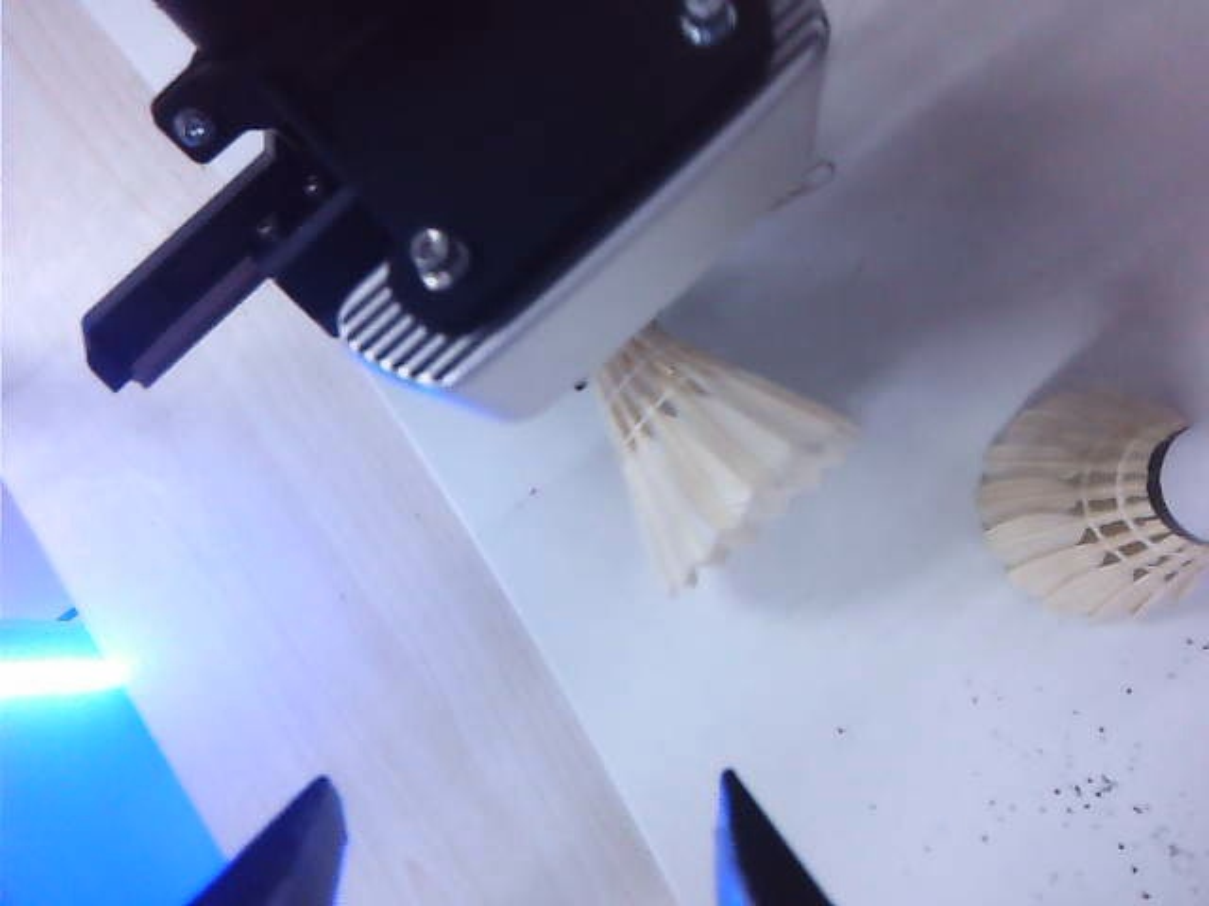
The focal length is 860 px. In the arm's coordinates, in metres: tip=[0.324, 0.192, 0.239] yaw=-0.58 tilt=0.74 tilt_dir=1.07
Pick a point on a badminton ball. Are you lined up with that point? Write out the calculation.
Badminton ball: at (1092, 499)
Where the gripper would land, going straight down: (630, 675)
Offset right in the image ≈ 0.112 m
Offset up in the image ≈ 0.047 m
Image right, in the arm's axes = (cos(yaw), sin(yaw)) = (cos(-0.58), sin(-0.58)) = (0.836, -0.548)
Image up, in the arm's axes = (-sin(yaw), cos(yaw)) = (0.548, 0.836)
Move = offset right × image right + offset up × image up = 0.112 × (0.836, -0.548) + 0.047 × (0.548, 0.836) = (0.119, -0.022) m
Goal = tip + move = (0.324, 0.192) + (0.119, -0.022) = (0.443, 0.170) m
Distance to move = √(0.119² + (-0.022)²) = 0.121 m
Lined up (within 0.02 m)? 0.121 ≥ 0.02, so no
